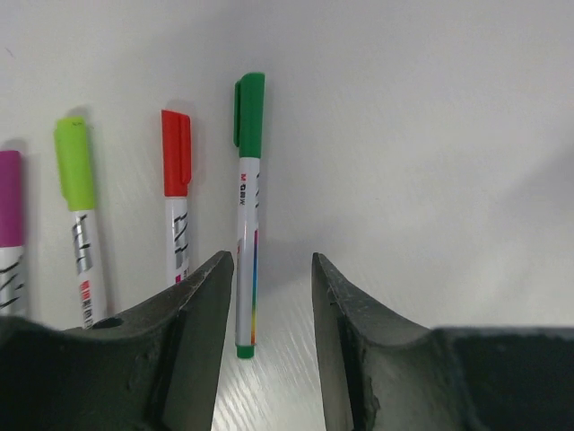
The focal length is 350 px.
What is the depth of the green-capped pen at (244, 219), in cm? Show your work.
Actual span ≈ 13.9 cm
Endpoints: (239, 357), (250, 73)
Span in the image = √((250 - 239)² + (357 - 73)²) = 284 px
Distance = focal length · actual span / span in the image = 350 · 13.9 / 284 = 17.1 cm
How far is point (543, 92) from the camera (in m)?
0.21
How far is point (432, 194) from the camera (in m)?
0.20
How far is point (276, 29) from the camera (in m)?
0.18
